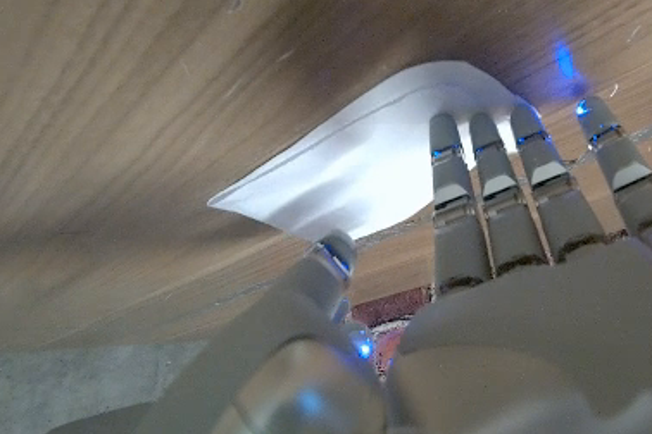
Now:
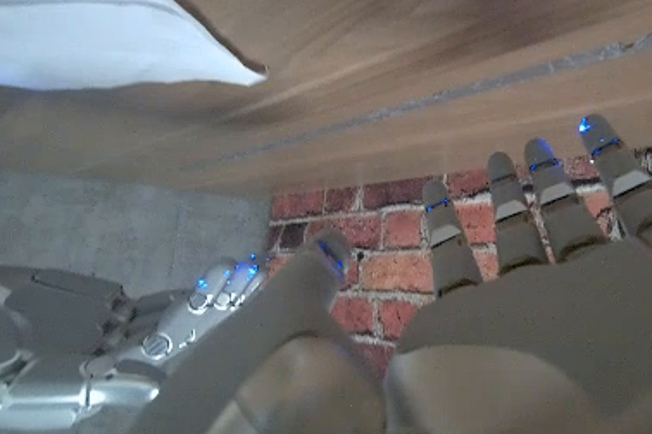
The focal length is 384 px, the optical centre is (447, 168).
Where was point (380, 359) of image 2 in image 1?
out of view
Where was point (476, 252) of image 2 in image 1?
hidden
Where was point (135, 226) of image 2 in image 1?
[108, 394]
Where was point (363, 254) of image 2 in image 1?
hidden
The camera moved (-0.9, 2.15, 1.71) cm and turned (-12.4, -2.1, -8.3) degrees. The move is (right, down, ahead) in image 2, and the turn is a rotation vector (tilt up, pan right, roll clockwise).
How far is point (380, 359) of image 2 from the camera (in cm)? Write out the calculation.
In image 1: out of view, so can't triangulate
Estimated depth ≈ 63.6 cm
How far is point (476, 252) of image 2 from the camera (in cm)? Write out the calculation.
In image 1: hidden, so can't triangulate
Estimated depth ≈ 56.4 cm
